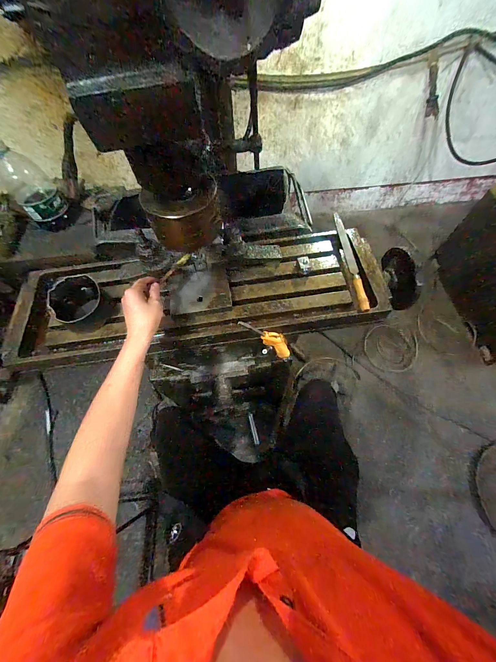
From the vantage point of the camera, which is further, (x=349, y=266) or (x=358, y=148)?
(x=358, y=148)

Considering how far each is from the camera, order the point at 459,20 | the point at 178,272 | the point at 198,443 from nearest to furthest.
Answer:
the point at 178,272, the point at 198,443, the point at 459,20

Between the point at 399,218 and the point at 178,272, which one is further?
the point at 399,218

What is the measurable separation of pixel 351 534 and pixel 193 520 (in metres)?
0.329

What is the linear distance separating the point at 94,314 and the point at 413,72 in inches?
68.65

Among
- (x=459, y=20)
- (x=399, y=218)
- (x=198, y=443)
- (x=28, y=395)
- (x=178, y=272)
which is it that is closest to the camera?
(x=178, y=272)

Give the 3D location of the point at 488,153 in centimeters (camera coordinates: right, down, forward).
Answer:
(134.0, -99.0, 141.7)

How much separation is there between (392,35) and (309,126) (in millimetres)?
441

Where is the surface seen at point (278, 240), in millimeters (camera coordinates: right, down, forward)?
(75, -223, 629)

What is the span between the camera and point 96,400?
36.3 centimetres

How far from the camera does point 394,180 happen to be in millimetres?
1697

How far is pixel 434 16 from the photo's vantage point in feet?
3.439

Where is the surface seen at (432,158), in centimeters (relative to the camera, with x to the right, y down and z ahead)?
(114.1, -106.9, 157.6)

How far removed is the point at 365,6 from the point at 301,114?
40.2 cm

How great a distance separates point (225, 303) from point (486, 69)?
1.882 meters

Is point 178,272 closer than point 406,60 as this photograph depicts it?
Yes

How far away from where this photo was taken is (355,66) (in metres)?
1.188

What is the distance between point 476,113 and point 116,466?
223.7 centimetres

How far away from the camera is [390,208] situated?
1.942 metres

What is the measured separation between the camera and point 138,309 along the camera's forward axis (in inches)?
16.40

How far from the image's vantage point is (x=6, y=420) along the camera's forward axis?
55.26 inches

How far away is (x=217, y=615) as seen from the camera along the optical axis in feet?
0.557

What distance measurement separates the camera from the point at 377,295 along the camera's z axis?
0.549 m
